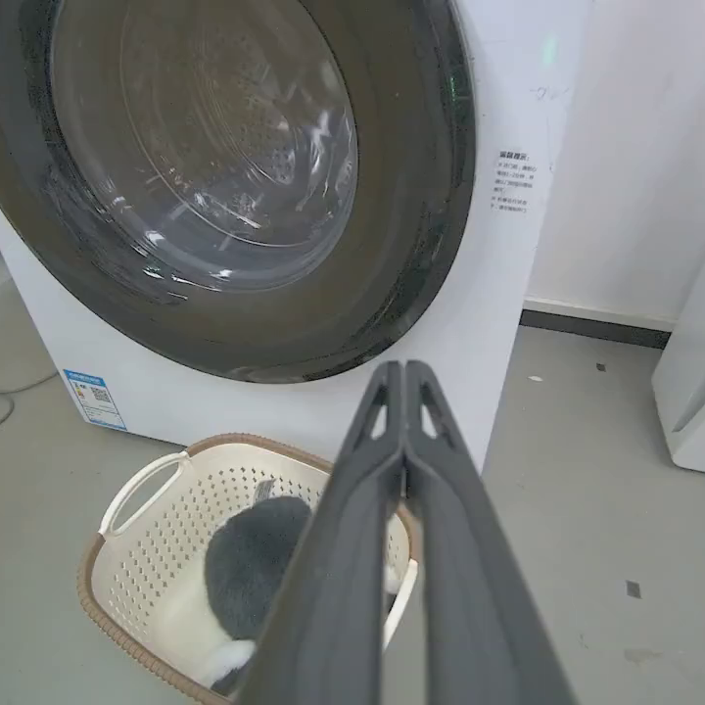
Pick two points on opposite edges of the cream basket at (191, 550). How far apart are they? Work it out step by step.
Actual span ≈ 24.4 cm
Opposite edges: (142, 663), (243, 434)
Apparent span = √((243 - 142)² + (663 - 434)²) = 250 px
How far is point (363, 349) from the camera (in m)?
0.46
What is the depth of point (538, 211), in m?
0.39
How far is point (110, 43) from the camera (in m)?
0.42
